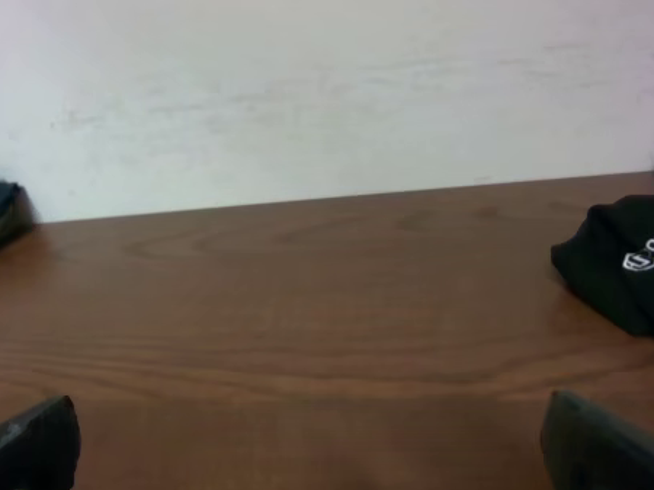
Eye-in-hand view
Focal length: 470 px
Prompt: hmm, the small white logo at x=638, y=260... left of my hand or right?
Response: Should be right.

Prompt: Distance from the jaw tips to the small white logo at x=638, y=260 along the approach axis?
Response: Roughly 0.239 metres.

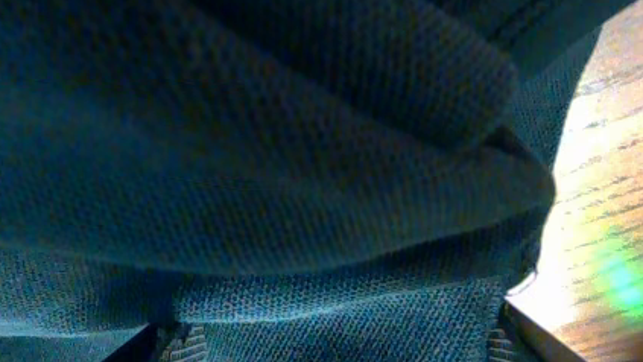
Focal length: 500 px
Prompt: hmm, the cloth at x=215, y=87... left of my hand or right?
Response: Should be left.

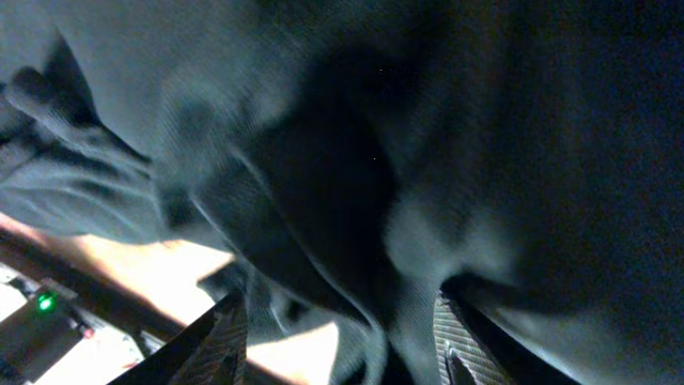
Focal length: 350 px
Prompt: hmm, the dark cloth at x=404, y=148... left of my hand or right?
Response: Should be right.

